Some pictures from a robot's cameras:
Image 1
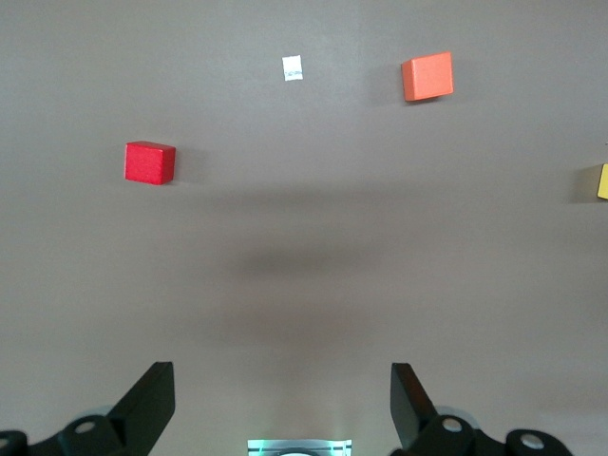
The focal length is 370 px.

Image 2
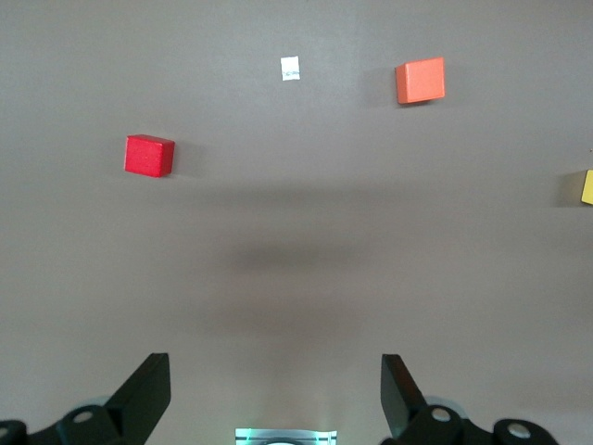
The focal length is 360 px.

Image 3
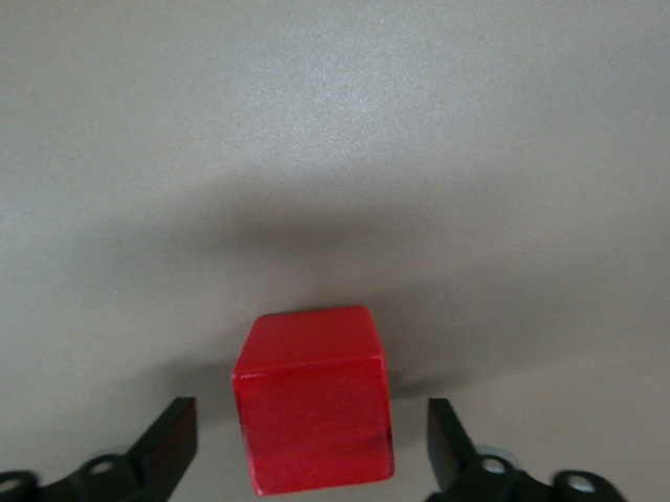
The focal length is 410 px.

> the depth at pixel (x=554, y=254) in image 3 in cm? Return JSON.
{"answer_cm": 17.4}
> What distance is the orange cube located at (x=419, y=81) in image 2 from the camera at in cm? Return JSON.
{"answer_cm": 46.5}
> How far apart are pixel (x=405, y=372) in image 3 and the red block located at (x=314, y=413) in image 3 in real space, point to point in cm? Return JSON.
{"answer_cm": 6.1}
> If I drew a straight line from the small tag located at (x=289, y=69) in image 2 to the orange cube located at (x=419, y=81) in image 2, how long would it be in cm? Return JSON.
{"answer_cm": 17.6}
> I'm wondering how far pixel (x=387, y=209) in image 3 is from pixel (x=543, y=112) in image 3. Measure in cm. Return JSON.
{"answer_cm": 7.3}
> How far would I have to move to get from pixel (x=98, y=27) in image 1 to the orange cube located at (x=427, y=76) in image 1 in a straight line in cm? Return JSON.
{"answer_cm": 43.2}
